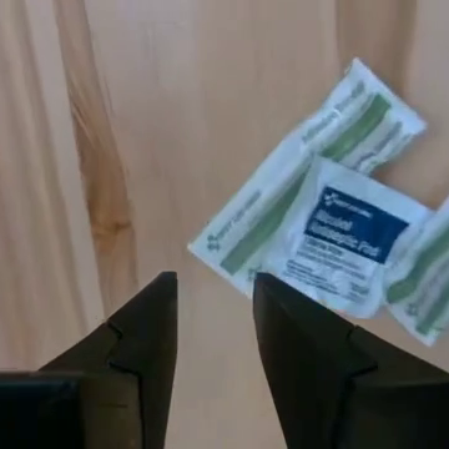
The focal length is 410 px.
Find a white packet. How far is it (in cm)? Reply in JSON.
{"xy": [353, 222], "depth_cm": 14.6}
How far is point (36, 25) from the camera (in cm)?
13.6
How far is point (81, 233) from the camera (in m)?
0.149
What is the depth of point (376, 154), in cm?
14.3
